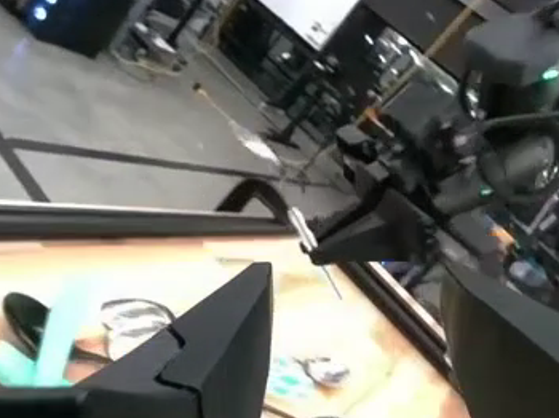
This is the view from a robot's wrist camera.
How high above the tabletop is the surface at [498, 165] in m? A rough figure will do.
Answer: 0.27
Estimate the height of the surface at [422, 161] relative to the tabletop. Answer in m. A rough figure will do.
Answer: 0.23
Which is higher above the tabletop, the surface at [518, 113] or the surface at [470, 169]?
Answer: surface at [518, 113]
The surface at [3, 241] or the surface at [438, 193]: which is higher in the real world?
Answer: surface at [438, 193]
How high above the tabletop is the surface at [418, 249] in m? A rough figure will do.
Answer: 0.19
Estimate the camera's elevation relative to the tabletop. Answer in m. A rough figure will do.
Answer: 0.26
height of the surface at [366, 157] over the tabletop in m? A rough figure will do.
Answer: 0.20
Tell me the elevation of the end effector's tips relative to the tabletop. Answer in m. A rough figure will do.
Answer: 0.23
